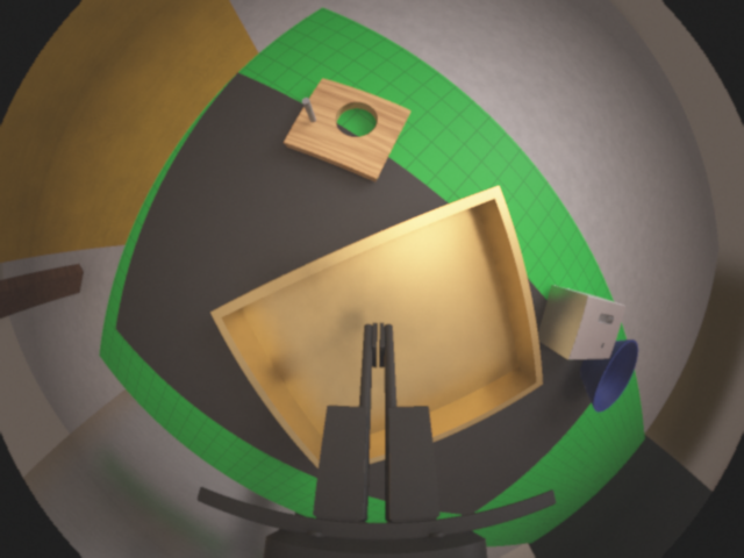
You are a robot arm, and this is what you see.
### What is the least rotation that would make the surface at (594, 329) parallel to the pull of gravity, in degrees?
89°

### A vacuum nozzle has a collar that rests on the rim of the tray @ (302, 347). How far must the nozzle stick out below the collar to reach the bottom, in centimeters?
3.1 cm

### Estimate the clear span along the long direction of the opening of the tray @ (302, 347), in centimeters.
19.9 cm

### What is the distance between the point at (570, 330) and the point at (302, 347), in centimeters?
22.3 cm

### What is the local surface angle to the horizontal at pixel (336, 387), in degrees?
0°

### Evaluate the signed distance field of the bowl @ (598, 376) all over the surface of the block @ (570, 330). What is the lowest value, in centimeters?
0.9 cm

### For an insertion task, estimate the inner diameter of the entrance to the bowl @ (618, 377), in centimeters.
8.9 cm

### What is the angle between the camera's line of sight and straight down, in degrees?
10°

